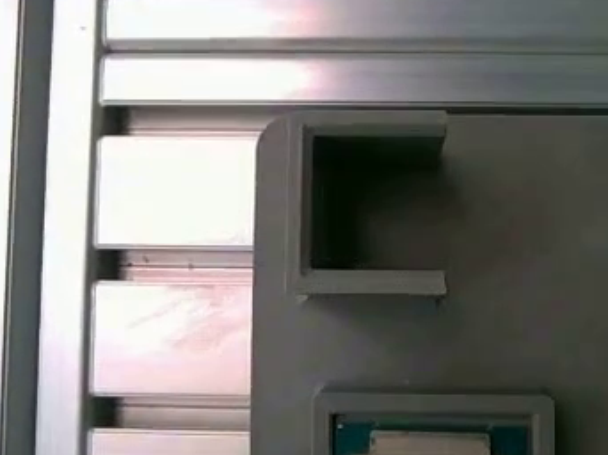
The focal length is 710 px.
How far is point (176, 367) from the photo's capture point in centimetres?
19.4

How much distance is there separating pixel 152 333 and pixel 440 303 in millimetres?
78

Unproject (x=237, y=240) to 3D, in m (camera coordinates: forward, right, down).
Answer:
(0.194, -0.018, 0.004)

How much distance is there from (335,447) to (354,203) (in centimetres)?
6.2

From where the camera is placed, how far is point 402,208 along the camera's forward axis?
18.3 centimetres

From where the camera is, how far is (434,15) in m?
0.194

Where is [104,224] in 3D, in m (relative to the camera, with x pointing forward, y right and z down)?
(0.200, -0.054, -0.001)

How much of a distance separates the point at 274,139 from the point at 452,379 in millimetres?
78

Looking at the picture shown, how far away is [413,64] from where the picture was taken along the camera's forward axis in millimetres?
193

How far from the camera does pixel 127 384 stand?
19.5 centimetres

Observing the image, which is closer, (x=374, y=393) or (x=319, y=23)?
(x=374, y=393)

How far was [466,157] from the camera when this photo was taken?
0.599ft

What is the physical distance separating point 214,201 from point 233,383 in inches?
1.94

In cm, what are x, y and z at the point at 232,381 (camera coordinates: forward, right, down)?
(19.1, -1.9, 4.1)

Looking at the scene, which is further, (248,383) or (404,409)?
(248,383)

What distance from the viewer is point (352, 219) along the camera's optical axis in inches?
7.27

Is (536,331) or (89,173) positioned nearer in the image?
(536,331)

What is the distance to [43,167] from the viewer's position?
0.673 ft

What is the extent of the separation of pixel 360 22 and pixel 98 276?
0.331ft

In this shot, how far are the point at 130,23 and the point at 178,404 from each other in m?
0.106

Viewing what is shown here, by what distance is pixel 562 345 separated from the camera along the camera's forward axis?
0.174 m
